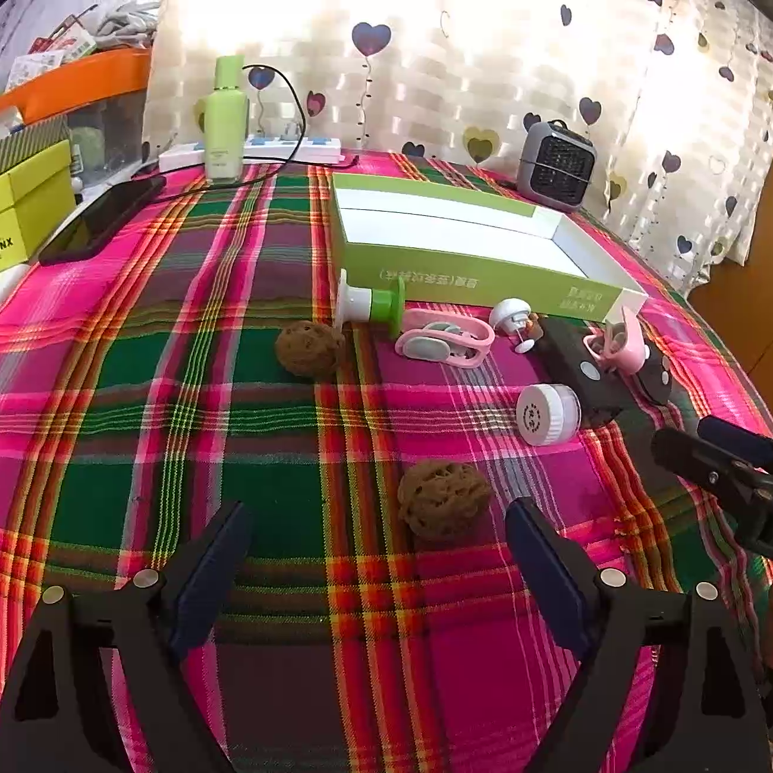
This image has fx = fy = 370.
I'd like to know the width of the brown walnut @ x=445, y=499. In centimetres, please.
3

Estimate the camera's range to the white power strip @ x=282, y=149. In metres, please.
0.38

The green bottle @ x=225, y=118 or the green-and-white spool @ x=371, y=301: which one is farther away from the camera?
green bottle

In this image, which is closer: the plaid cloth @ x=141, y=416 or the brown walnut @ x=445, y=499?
brown walnut

